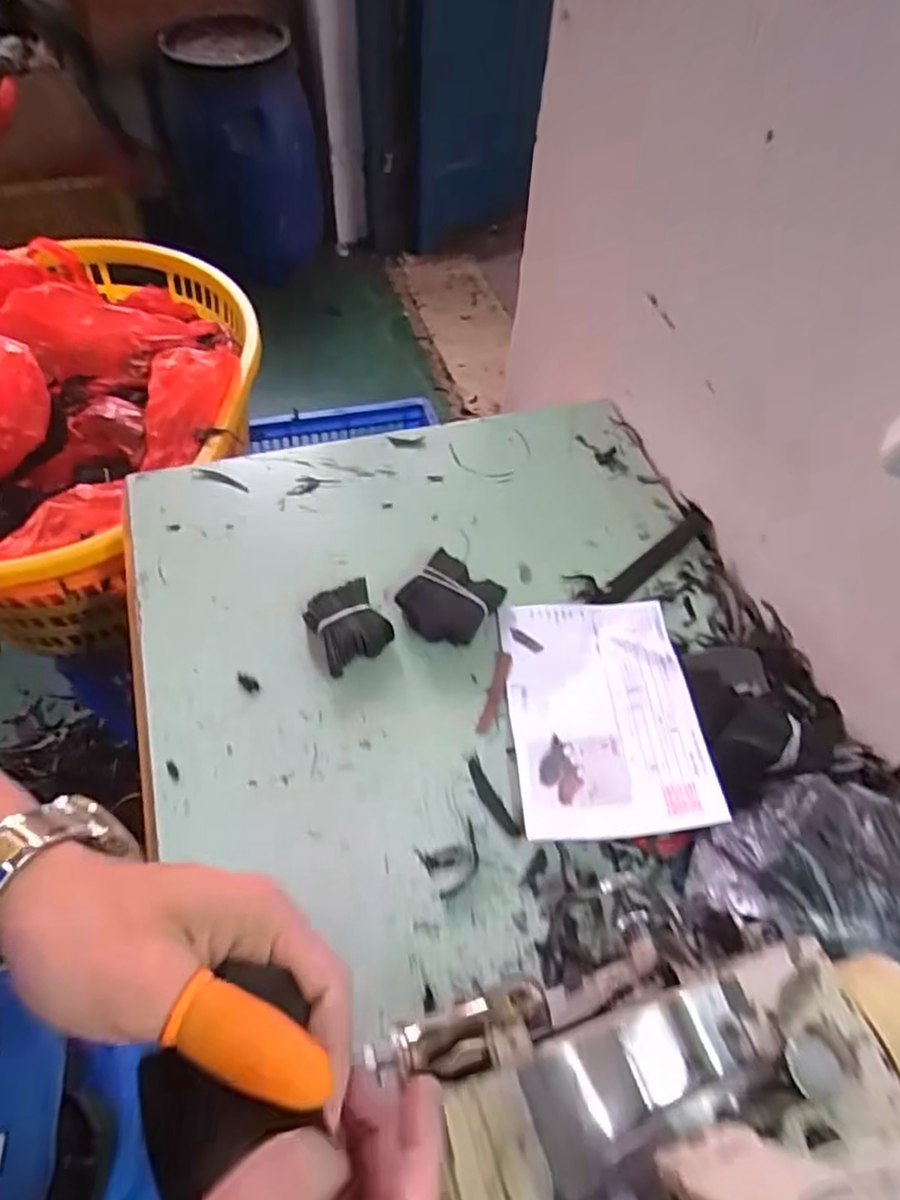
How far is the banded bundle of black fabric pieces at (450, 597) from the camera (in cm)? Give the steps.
Edge pixels: (465, 565), (411, 630)
Physical size ~ 7.7 cm
Apparent size = sqrt((465 - 411)**2 + (630 - 565)**2) = 85 px
Focal length ~ 670 px
Depth = focal length * physical size / apparent size = 670 * 7.7 / 85 = 60.7 cm
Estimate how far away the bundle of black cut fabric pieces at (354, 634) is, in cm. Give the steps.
Edge pixels: (334, 587), (373, 658)
Physical size ~ 7.1 cm
Apparent size = sqrt((373 - 334)**2 + (658 - 587)**2) = 81 px
Depth = focal length * physical size / apparent size = 670 * 7.1 / 81 = 58.7 cm
